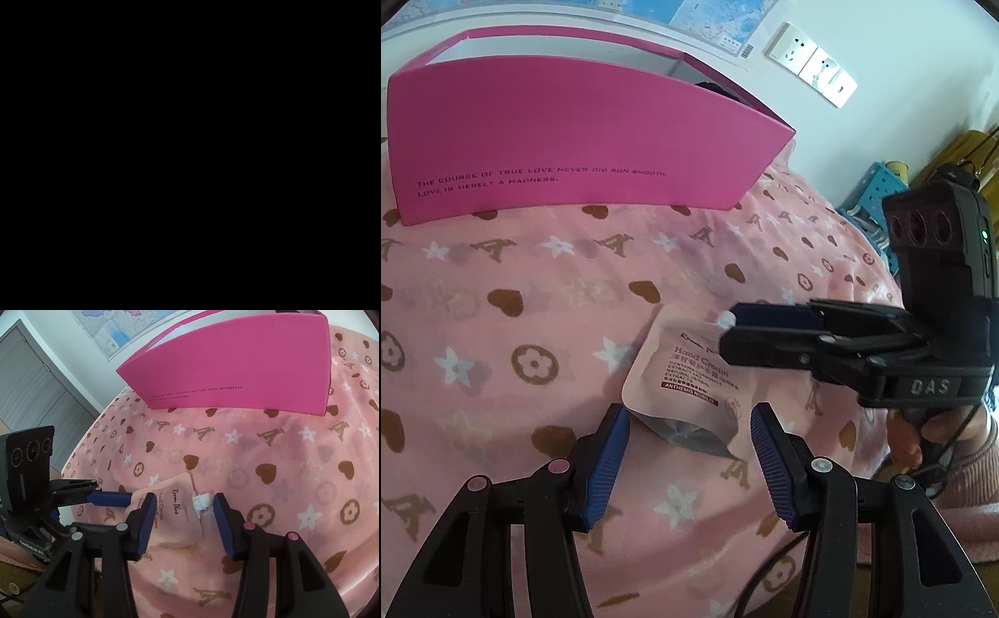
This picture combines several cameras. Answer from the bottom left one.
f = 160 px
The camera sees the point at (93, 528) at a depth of 10.1 cm.
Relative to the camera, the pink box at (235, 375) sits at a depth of 13.3 cm.
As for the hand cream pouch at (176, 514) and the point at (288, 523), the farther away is the hand cream pouch at (176, 514).
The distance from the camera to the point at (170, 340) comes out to 12.2 cm.
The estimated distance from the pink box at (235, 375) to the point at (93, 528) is 19.2 cm.
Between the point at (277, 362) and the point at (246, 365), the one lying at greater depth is the point at (246, 365).
